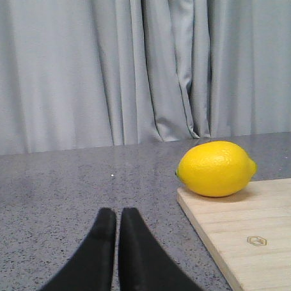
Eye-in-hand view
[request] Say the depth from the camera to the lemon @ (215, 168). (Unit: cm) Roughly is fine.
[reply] 36
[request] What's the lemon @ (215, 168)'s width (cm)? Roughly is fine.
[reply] 8
